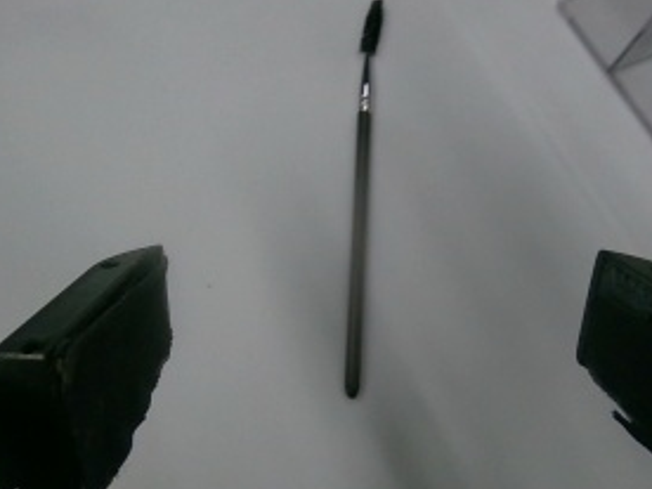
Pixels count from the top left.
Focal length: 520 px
Input: Camera distance of the thin black brush near 360,190?
Output: 21.0 cm
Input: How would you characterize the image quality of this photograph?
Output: The image is somewhat dim, soft and grainy.
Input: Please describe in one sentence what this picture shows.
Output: A slender, dark-handled brush with black bristles lies on a pale surface between two dark gripper fingers, with part of a clear object visible in the upper right corner.
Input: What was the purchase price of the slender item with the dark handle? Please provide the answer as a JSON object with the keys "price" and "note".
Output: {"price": null, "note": "The purchase price cannot be determined from the photo."}
